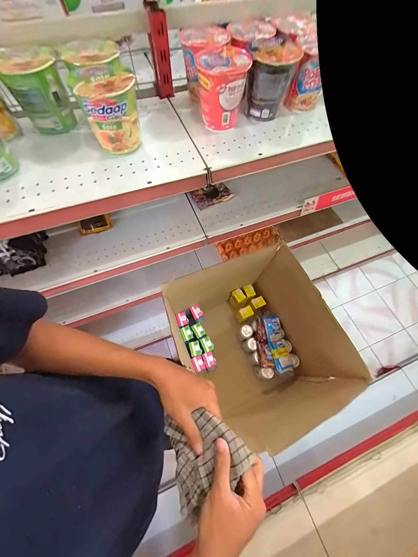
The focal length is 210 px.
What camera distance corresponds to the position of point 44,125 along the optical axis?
1.424 ft

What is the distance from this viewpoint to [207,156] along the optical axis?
1.486 feet

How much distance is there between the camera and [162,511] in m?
0.94

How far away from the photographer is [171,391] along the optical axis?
1.074ft

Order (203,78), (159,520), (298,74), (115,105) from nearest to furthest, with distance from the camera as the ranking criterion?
(115,105), (203,78), (298,74), (159,520)

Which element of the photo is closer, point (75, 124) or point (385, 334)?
point (75, 124)

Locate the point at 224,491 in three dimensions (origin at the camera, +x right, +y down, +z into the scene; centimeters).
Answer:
(2.0, 27.2, 27.4)

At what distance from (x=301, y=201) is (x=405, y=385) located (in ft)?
4.21

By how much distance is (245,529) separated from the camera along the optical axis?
26.2cm

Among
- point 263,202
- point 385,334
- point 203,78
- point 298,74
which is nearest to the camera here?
point 203,78

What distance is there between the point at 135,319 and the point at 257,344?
2.332ft

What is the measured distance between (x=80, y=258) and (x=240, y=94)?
0.56 m

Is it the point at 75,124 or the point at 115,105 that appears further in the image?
the point at 75,124

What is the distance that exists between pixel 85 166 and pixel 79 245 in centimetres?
27.8

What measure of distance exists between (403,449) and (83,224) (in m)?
1.36

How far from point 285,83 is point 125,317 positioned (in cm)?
114.3

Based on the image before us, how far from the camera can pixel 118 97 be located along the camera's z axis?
34.7 centimetres

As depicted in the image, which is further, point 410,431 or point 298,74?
point 410,431

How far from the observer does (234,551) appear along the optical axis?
9.86 inches

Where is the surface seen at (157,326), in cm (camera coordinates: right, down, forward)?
(-29.8, 28.1, 124.3)

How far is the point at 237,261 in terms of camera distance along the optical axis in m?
0.61

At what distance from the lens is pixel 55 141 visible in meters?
0.46

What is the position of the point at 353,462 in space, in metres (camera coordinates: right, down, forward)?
(0.535, 0.683, 0.794)
